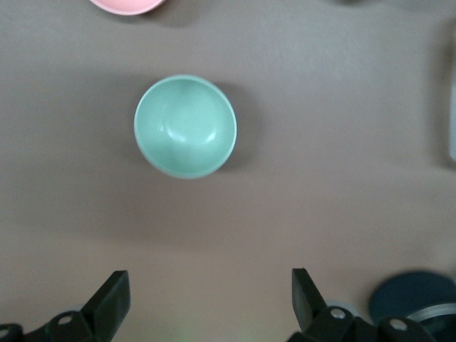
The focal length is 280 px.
Query: Which way should you move, and how far in each direction, so you point directly at the pale mint bowl seen at column 186, row 130, in centimetres? A rough figure will do.
Result: left by 5cm; up by 9cm
Query: How far ahead, along the approach direction, is the pale mint bowl seen at column 186, row 130 from the gripper fingers, in centimetres? A rough figure will do.
Result: 25cm
